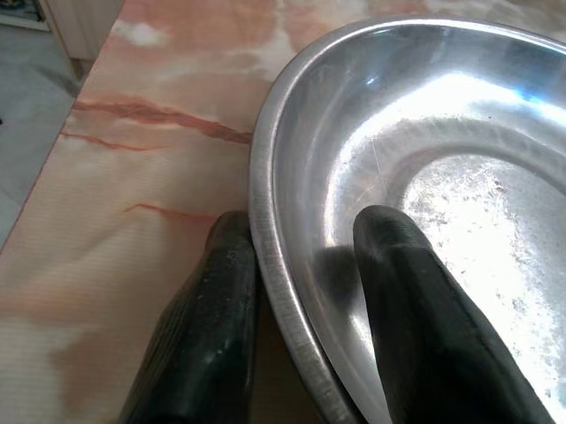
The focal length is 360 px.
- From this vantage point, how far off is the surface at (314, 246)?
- I'd say 0.11 m.
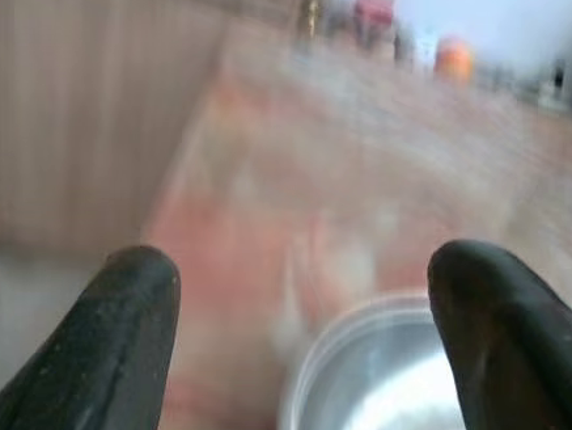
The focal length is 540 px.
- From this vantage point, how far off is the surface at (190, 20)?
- I'd say 0.89 m.
